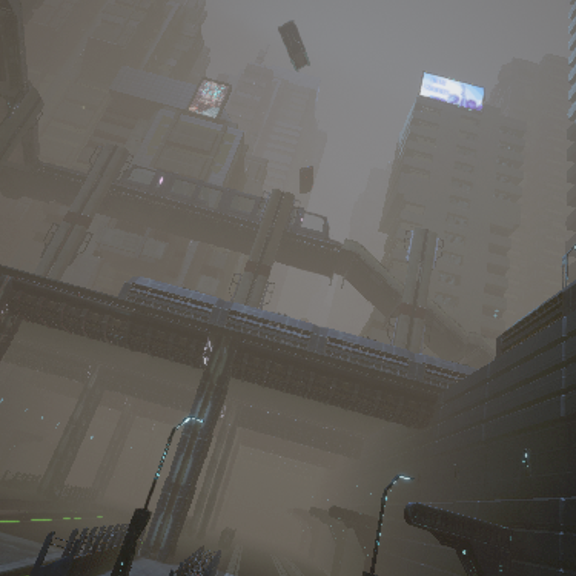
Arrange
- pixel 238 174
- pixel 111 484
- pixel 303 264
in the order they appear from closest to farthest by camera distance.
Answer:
1. pixel 303 264
2. pixel 238 174
3. pixel 111 484

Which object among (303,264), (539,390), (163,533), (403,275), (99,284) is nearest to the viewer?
(539,390)

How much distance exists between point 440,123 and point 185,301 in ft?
184

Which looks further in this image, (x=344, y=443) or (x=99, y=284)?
(x=99, y=284)

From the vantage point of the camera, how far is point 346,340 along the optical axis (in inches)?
1152

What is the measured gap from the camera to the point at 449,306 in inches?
2326

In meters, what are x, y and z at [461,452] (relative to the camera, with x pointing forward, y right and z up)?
(23.45, 8.36, -7.85)

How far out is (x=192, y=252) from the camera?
5925 centimetres

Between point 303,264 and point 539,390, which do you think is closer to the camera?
point 539,390

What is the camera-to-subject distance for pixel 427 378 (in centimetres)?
2861

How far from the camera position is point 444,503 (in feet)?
76.7

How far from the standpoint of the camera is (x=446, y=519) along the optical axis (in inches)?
659

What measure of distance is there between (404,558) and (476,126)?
6258cm

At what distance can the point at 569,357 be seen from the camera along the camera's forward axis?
1597cm

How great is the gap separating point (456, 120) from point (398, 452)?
55.0m

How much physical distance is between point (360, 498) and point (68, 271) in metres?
42.2

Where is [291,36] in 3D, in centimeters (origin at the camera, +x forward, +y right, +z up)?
(4455, 35, 2316)

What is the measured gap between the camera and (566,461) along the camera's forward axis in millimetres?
15072

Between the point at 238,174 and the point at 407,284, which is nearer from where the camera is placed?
the point at 407,284

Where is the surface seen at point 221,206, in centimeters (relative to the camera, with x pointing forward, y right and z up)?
(4762, -630, 793)

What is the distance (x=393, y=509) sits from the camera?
31.4 metres

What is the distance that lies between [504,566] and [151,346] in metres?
21.0

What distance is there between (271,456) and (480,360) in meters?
44.8
